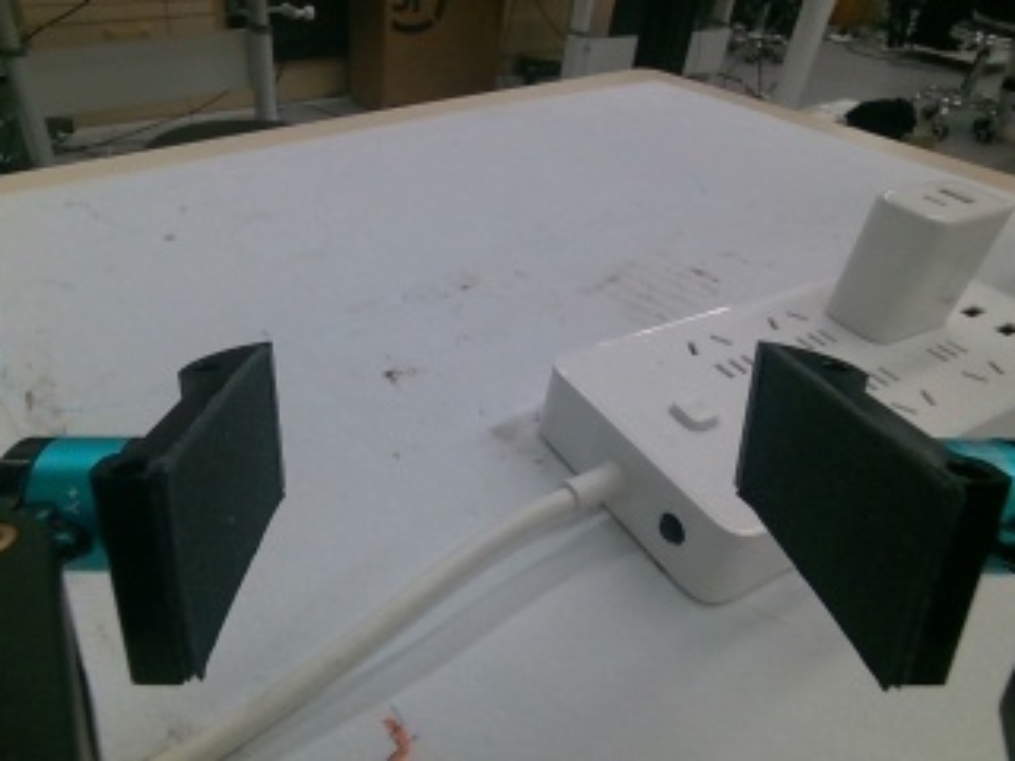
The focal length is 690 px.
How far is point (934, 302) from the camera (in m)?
0.25
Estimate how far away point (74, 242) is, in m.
0.33
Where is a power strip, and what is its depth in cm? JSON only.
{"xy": [991, 375], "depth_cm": 24.3}
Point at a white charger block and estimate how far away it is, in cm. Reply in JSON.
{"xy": [937, 220], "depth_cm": 23.0}
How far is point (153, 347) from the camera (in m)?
0.27
